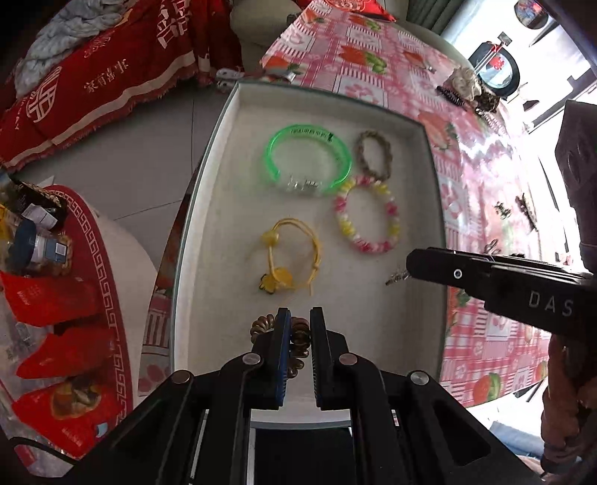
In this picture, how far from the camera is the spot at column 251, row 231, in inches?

7

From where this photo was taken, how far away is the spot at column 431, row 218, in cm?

19

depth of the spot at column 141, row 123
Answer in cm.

72

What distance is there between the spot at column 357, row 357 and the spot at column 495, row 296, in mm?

61

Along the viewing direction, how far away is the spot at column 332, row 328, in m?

0.17

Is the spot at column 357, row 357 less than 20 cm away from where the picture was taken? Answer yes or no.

Yes.

